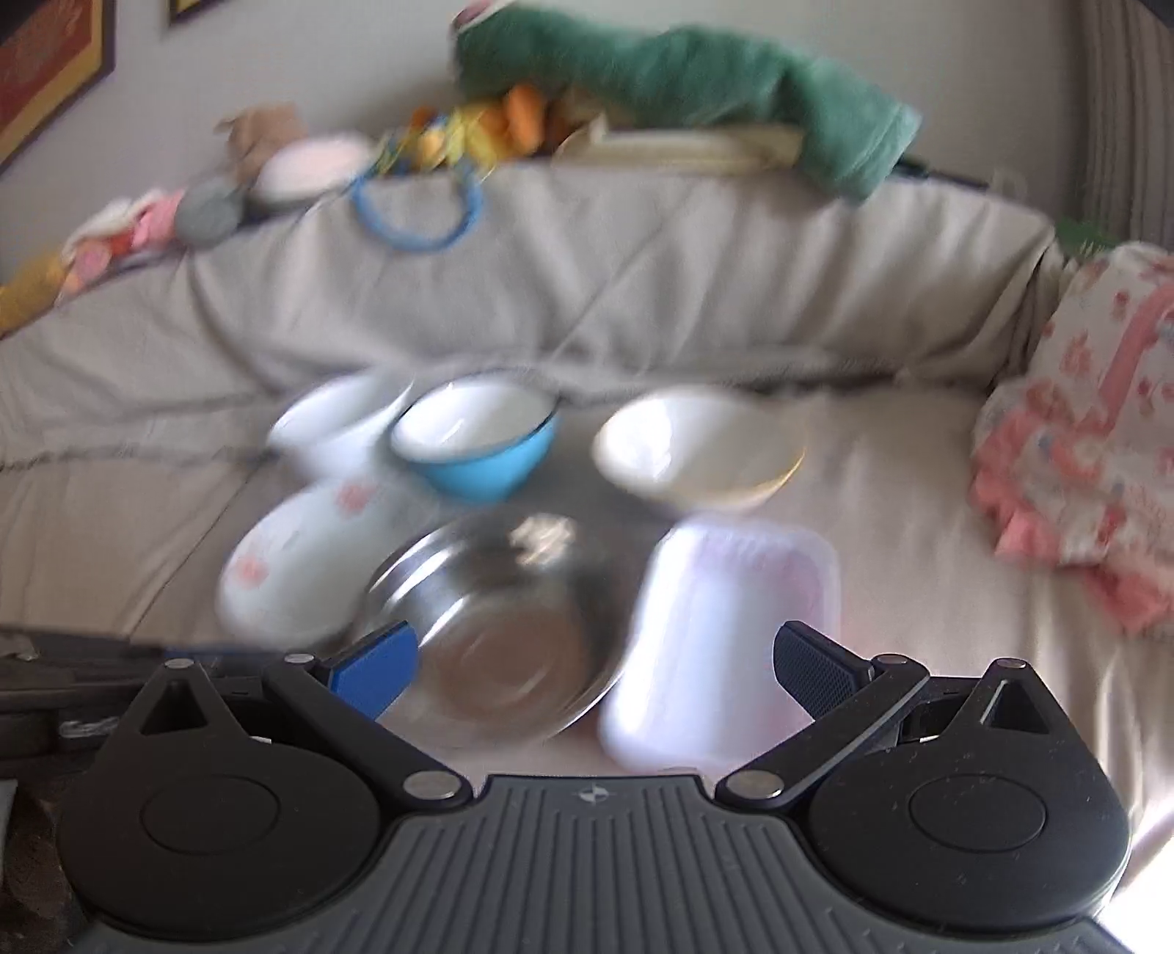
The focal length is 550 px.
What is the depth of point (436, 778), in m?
0.057
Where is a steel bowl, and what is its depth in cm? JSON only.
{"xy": [491, 631], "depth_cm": 36.8}
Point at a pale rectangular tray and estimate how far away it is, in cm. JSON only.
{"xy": [719, 631], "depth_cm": 35.4}
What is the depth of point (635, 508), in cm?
47.1
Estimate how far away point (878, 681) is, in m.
0.078
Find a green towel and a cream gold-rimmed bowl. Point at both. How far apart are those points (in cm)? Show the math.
Green towel: at (697, 81), depth ≈ 43.6 cm
Cream gold-rimmed bowl: at (697, 448), depth ≈ 47.0 cm
Difference in the image plane ≈ 38.6 cm
Depth difference = 47.0 − 43.6 = 3.4 cm
Distance = √(difference in the image plane² + depth difference²) = √(38.6² + 3.4²) = 38.7 cm
